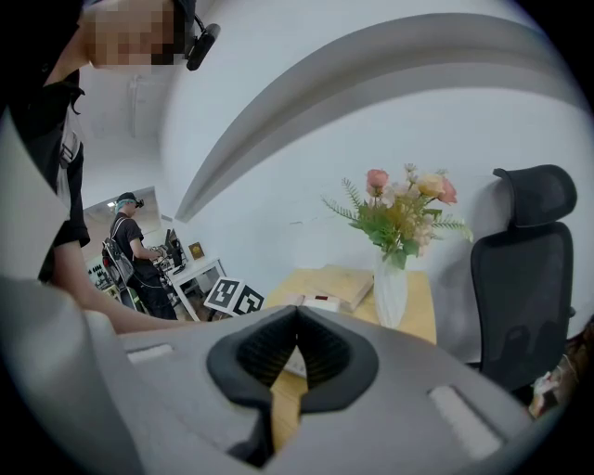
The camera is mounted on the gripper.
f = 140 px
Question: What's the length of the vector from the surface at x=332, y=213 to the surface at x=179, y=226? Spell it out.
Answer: Two hundred sixty-three centimetres

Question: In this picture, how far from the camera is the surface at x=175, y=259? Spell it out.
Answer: One hundred eighty centimetres

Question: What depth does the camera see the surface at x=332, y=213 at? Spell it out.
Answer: Fifty-five centimetres

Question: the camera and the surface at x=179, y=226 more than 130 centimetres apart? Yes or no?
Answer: Yes

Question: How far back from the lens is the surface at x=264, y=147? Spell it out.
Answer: Sixty-one centimetres

